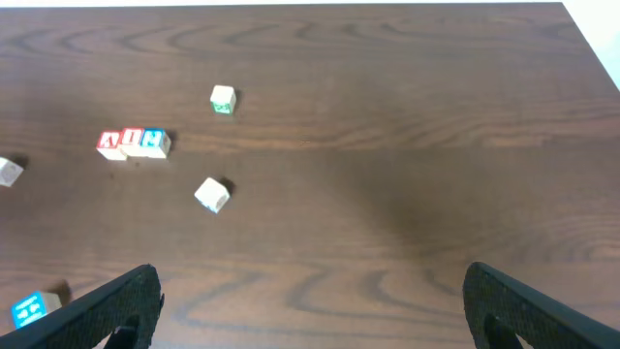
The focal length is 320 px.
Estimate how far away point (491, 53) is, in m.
0.575
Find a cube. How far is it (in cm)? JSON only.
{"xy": [211, 194], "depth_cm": 41.2}
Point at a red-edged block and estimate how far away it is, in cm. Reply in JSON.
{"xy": [108, 145], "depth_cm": 44.3}
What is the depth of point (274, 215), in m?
0.431
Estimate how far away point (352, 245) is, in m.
0.413
